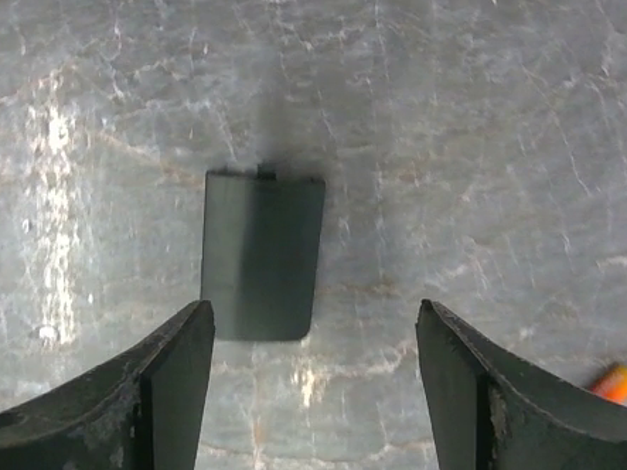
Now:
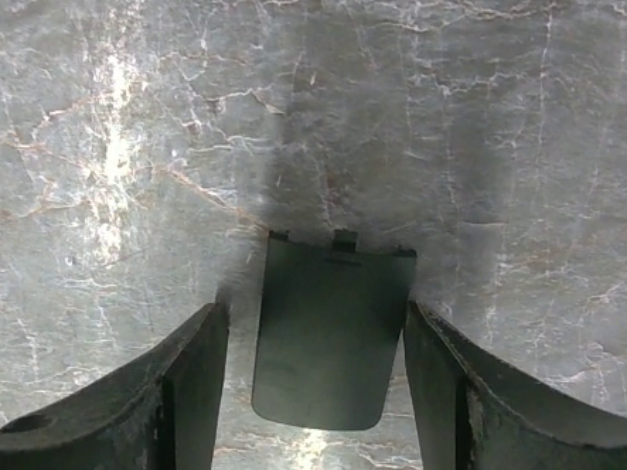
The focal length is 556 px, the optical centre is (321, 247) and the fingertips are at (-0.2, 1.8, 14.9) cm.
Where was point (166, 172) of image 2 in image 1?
[99, 137]
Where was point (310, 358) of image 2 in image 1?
[247, 282]
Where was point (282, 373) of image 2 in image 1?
[223, 298]
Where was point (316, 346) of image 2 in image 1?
[251, 271]
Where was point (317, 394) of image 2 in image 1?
[255, 315]
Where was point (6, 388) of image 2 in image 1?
out of view
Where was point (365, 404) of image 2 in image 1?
[298, 319]
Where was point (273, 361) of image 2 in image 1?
[215, 289]
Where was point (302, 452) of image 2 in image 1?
[247, 374]
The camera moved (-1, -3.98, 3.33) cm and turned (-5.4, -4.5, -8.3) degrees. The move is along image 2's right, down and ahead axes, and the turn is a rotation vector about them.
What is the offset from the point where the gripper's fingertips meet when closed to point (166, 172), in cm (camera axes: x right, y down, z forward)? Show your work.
In image 1: (99, 137)
Lens distortion: small
Corrected for the turn = (99, 137) rotated by (5.4, 4.5, 8.3) degrees = (165, 57)
Disparity in y = 57 - 172 = -115 px
Pixels from centre = 57 - 247 = -190 px
Depth = (focal length * move down - pixels from centre * move ahead) / disparity = (556 * (-3.98) - (-190) * 3.33) / (-115) = (-2212.88 - (-632.7)) / (-115) = -1580.18 / (-115) = 13.7 cm
Right of the camera = (x - centre x) * depth / focal length = (166 - 321) * 13.7 / 556 = -3.8 cm
Down from the camera = (y - centre y) * depth / focal length = (172 - 247) * 13.7 / 556 = -1.8 cm
Offset = (right, down, depth) - fingertips = (-3.8, -1.8, 13.7) - (-0.2, 1.8, 14.9) = (-3.6, -3.6, -1.2) cm
Would closing now pinch that exact spot? no
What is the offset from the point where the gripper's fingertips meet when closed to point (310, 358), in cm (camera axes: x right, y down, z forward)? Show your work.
In image 1: (247, 282)
Lens distortion: small
Corrected for the turn = (247, 282) rotated by (5.4, 4.5, 8.3) degrees = (291, 222)
Disparity in y = 222 - 358 = -136 px
Pixels from centre = 222 - 247 = -25 px
Depth = (focal length * move down - pixels from centre * move ahead) / disparity = (556 * (-3.98) - (-25) * 3.33) / (-136) = (-2212.88 - (-83.25)) / (-136) = -2129.63 / (-136) = 15.7 cm
Right of the camera = (x - centre x) * depth / focal length = (310 - 321) * 15.7 / 556 = -0.3 cm
Down from the camera = (y - centre y) * depth / focal length = (358 - 247) * 15.7 / 556 = 3.1 cm
Offset = (right, down, depth) - fingertips = (-0.3, 3.1, 15.7) - (-0.2, 1.8, 14.9) = (-0.1, 1.3, 0.8) cm
Would closing now pinch that exact spot? maybe
